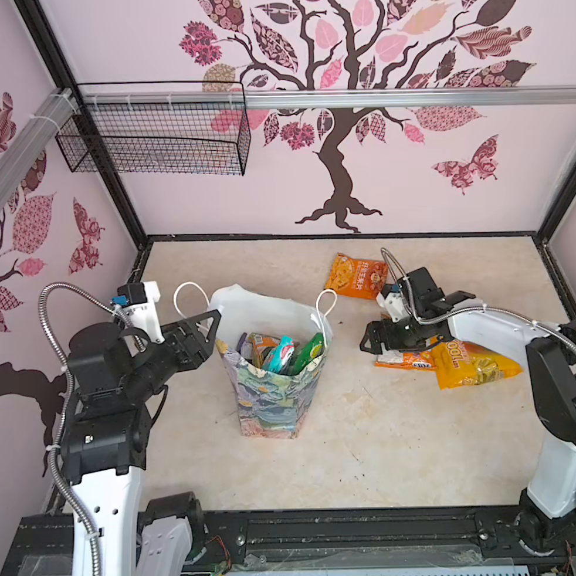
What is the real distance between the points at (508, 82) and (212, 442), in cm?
100.1
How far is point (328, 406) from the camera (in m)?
0.914
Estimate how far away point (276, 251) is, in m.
1.208
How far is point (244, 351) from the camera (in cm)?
89.1
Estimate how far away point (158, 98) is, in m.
0.915
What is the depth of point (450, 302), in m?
0.715
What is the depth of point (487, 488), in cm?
81.5
